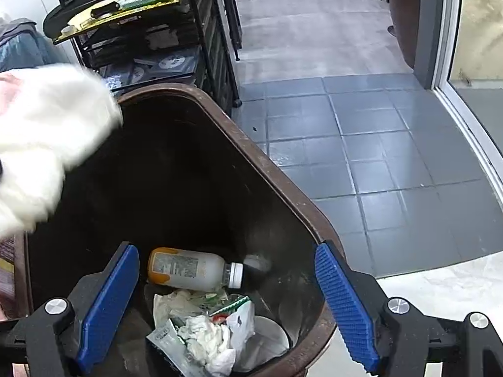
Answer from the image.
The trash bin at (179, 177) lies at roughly 381 millimeters from the camera.
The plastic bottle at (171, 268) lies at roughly 428 millimeters from the camera.
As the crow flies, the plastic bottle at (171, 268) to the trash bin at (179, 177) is 146 millimeters.
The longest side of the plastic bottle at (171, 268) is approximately 142 millimeters.
